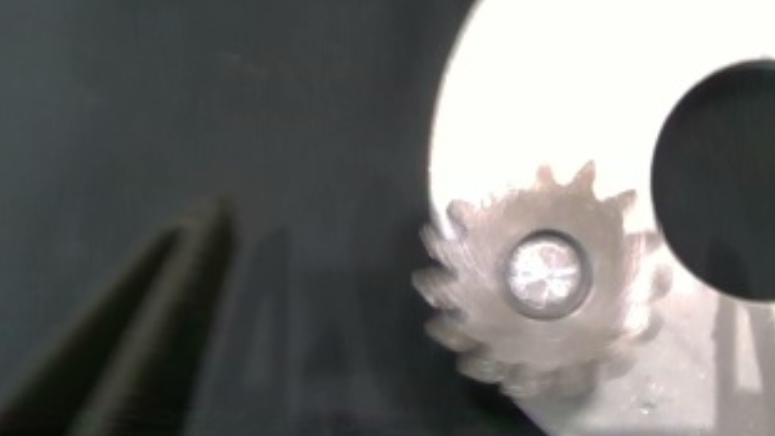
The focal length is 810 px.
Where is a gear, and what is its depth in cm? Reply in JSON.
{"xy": [542, 287], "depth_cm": 14.3}
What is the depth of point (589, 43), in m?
0.16
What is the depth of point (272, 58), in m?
0.17
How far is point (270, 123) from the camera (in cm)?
17.1
